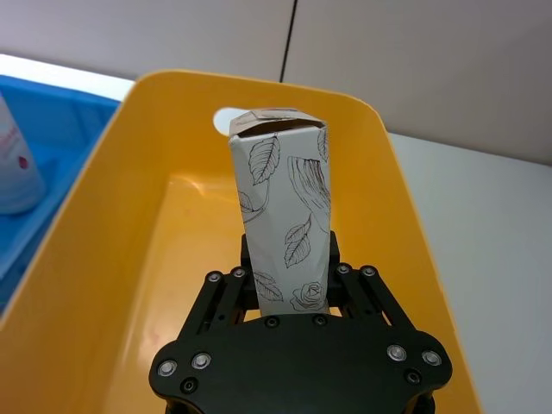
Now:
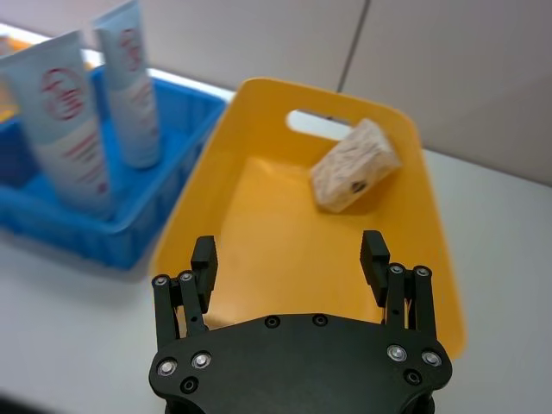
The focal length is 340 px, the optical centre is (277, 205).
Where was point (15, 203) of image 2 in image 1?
out of view
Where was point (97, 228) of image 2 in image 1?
out of view
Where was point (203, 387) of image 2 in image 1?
on the gripper
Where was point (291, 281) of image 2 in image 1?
hidden
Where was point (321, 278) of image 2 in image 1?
hidden
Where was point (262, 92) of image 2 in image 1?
[172, 89]
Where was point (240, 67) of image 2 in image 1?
[154, 53]
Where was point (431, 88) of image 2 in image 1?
[392, 61]
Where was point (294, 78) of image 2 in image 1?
[224, 61]
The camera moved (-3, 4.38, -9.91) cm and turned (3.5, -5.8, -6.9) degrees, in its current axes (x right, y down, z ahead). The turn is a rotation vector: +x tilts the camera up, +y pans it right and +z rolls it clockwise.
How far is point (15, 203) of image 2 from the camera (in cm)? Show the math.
Match in image 1: out of view, so can't triangulate
Estimated depth ≈ 26.9 cm
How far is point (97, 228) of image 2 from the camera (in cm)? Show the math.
Match in image 1: out of view, so can't triangulate
Estimated depth ≈ 26.5 cm
